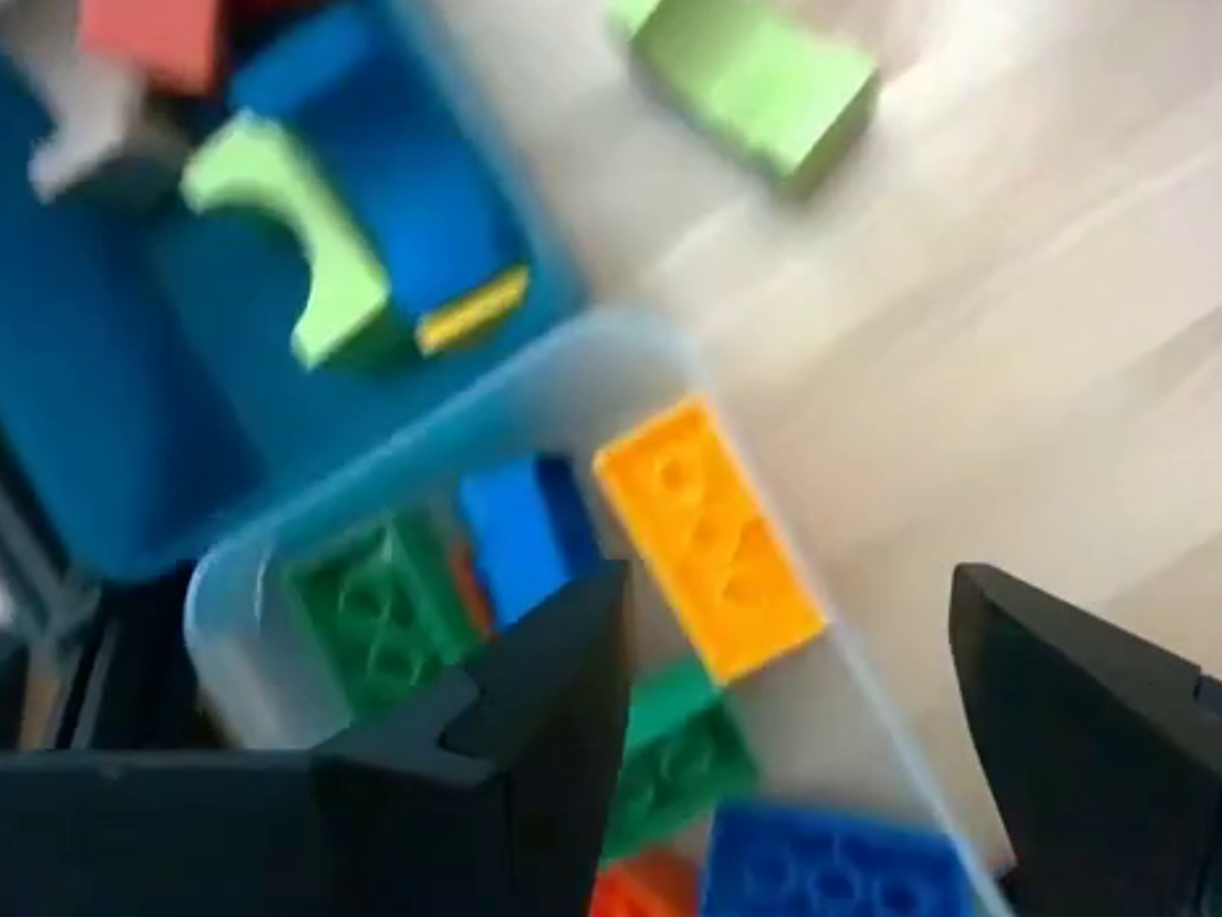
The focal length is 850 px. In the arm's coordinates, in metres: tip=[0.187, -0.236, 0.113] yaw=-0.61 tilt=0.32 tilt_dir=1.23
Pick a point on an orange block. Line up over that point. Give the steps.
Orange block: pixel (713, 539)
Where the gripper would land: (772, 515)
Error right in the image ≈ -0.014 m
Error up in the image ≈ -0.006 m
Image right, in the arm's axes = (cos(yaw), sin(yaw)) = (cos(-0.61), sin(-0.61)) = (0.820, -0.573)
Image up, in the arm's axes = (-sin(yaw), cos(yaw)) = (0.573, 0.820)
Move = error right × image right + error up × image up = -0.014 × (0.820, -0.573) + (-0.006) × (0.573, 0.820) = (-0.015, 0.003) m
Target = tip + move = (0.187, -0.236) + (-0.015, 0.003) = (0.172, -0.233) m
Distance to move = √((-0.015)² + 0.003²) = 0.015 m
Already lined up (within 0.02 m)? 0.015 < 0.02, so yes
